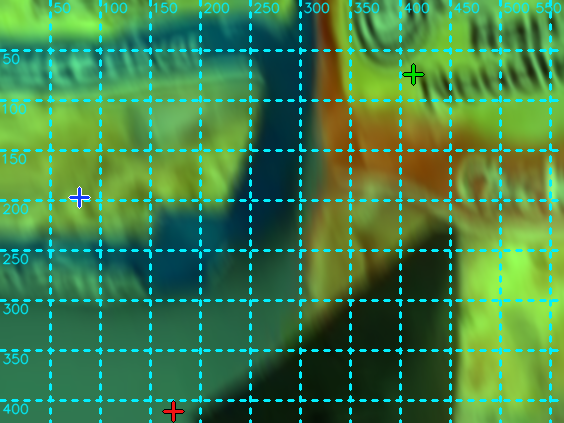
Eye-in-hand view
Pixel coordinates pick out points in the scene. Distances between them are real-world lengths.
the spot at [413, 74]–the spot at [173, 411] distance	103 mm
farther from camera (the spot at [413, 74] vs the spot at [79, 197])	the spot at [79, 197]
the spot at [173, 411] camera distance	217 mm
